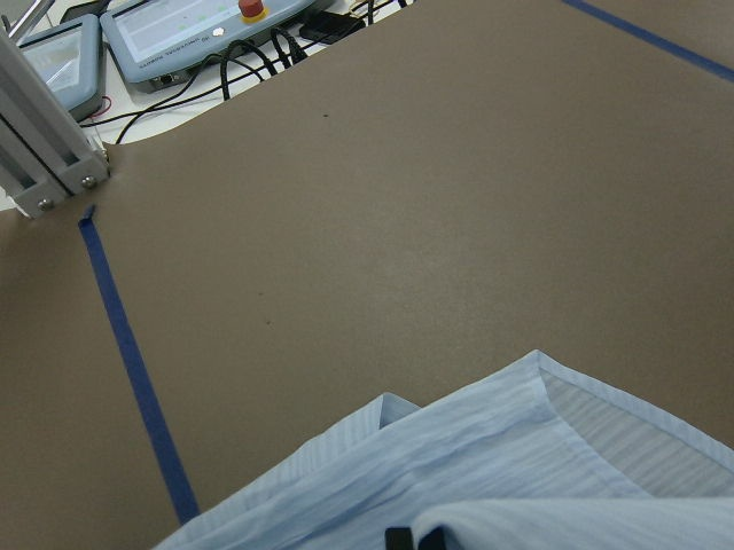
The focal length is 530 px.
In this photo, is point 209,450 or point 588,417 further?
point 209,450

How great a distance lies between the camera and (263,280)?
0.311m

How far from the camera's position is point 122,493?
250mm

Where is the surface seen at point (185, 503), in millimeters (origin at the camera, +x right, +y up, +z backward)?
(-84, -105, -242)

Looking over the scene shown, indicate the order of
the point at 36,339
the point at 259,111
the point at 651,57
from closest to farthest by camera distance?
the point at 36,339 < the point at 651,57 < the point at 259,111

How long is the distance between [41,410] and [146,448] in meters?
0.073

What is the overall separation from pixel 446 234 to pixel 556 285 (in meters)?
0.068

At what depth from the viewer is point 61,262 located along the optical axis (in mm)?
353

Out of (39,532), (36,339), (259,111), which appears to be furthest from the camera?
(259,111)

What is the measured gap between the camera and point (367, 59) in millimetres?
423

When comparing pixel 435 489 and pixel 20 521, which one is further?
pixel 20 521

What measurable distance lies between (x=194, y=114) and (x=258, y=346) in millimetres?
426

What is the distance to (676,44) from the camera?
1.187ft

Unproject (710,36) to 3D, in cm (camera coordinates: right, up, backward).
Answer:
(23.4, 16.2, -36.0)

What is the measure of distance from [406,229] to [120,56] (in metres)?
0.546

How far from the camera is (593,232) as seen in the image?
0.936 feet

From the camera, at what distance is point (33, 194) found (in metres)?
0.367

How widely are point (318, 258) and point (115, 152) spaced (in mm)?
199

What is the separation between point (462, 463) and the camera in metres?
0.225

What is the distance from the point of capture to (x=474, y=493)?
217 millimetres

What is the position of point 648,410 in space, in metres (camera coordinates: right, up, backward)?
(0.118, -0.058, -0.223)

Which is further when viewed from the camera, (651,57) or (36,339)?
(651,57)

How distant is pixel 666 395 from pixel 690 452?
2.5cm
